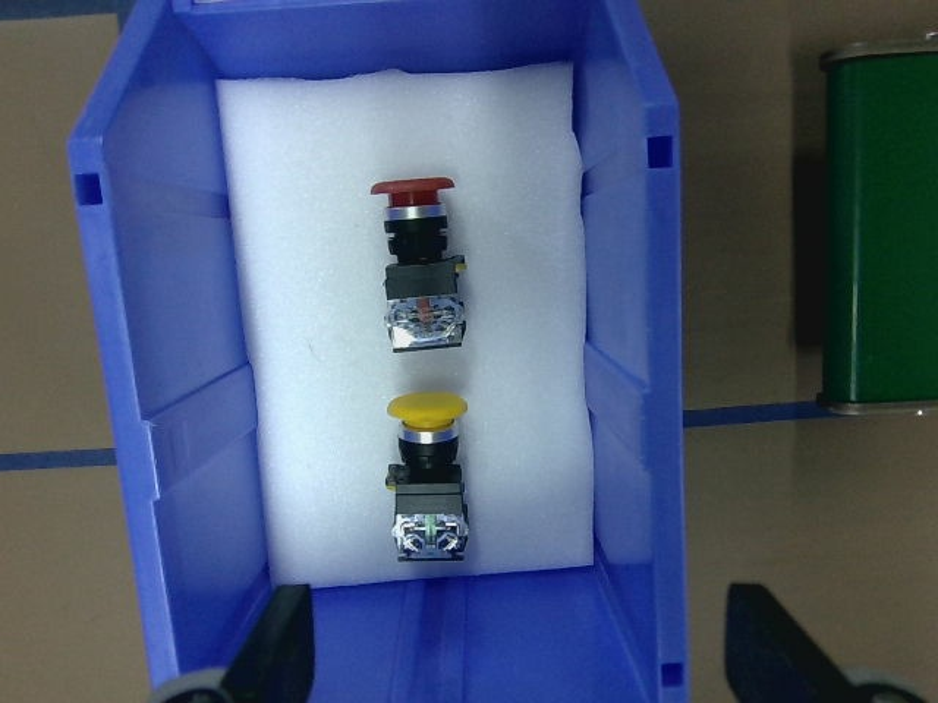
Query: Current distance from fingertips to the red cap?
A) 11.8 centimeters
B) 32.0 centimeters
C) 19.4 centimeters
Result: C
